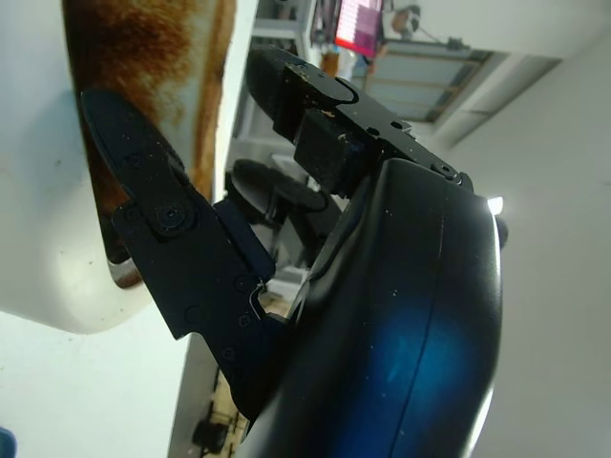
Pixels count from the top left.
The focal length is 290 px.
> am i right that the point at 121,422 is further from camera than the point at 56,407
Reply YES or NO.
YES
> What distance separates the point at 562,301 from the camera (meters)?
It's roughly 2.139 metres from the lens.
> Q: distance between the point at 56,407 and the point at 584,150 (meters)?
Straight line: 3.446 metres.
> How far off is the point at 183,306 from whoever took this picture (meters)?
Maybe 0.071 metres.
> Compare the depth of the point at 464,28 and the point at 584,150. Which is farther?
I think the point at 464,28.
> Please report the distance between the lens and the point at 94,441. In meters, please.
That's 0.340 metres.
